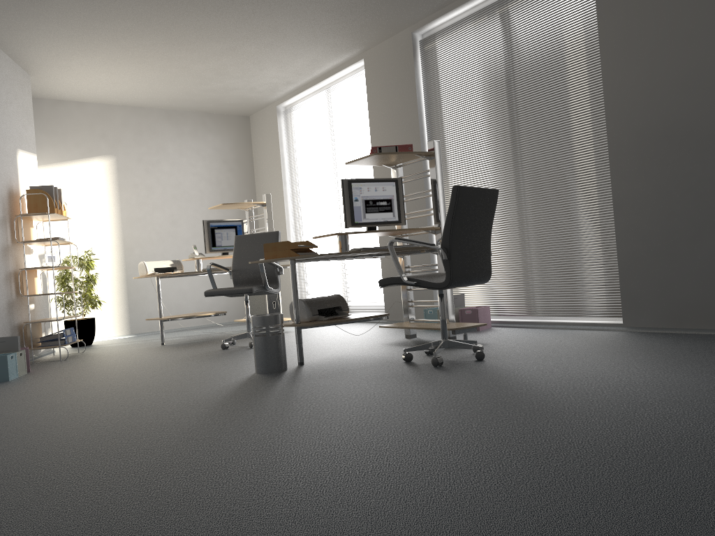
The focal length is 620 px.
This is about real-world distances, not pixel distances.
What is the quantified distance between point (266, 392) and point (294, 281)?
1055 mm

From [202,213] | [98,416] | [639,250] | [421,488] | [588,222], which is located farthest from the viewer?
[202,213]

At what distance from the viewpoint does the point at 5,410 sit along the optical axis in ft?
11.2

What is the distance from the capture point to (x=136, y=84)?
726 cm

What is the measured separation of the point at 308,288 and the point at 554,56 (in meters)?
4.57

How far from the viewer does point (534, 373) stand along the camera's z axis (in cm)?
321

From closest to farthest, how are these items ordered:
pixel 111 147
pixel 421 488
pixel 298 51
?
1. pixel 421 488
2. pixel 298 51
3. pixel 111 147

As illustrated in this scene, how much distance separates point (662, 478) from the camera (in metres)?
1.62

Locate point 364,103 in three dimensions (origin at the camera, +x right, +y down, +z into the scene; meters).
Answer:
(0.08, -1.90, 7.16)

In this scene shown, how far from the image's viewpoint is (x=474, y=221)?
148 inches

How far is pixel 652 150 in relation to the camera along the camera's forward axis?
4.29m

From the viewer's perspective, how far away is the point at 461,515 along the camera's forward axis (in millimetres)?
1487

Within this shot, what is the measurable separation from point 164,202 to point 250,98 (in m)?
1.80

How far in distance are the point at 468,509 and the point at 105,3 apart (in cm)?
514

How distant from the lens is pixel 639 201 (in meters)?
4.39

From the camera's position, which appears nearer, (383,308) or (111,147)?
(383,308)

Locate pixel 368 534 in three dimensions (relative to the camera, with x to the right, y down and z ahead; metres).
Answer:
(0.02, 0.61, 1.43)

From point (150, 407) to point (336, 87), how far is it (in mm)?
5197

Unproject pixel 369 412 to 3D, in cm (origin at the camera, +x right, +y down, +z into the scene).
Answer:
(5, 62, 263)

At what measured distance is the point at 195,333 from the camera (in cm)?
751

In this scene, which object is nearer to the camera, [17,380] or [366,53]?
[17,380]

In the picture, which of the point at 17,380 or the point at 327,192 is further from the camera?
the point at 327,192

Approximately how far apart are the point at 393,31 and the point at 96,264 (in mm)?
4560
